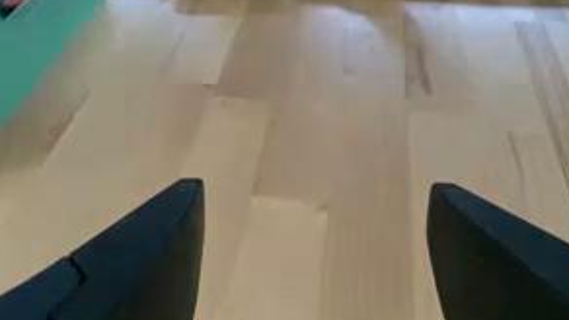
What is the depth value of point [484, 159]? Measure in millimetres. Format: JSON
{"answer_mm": 412}
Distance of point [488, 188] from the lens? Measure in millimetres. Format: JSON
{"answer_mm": 391}
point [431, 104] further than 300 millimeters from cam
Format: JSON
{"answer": true}
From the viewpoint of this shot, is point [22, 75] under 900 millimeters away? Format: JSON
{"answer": true}
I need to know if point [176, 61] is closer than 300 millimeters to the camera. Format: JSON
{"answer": false}
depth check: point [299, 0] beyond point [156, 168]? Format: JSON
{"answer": true}
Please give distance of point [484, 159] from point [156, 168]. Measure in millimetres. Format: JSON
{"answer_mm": 210}
